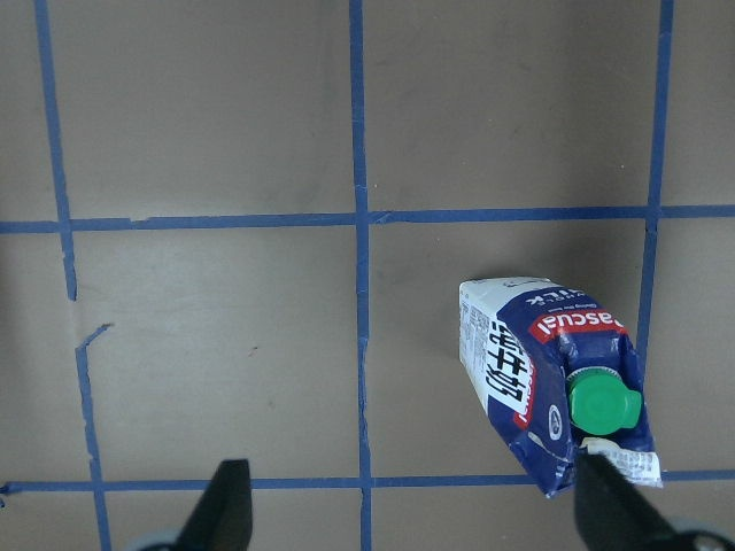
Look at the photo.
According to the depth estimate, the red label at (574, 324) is twenty-eight centimetres from the camera.
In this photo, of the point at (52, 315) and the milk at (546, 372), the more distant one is the point at (52, 315).
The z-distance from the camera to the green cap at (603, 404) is twenty-six centimetres.
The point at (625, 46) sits forty-one centimetres from the camera.
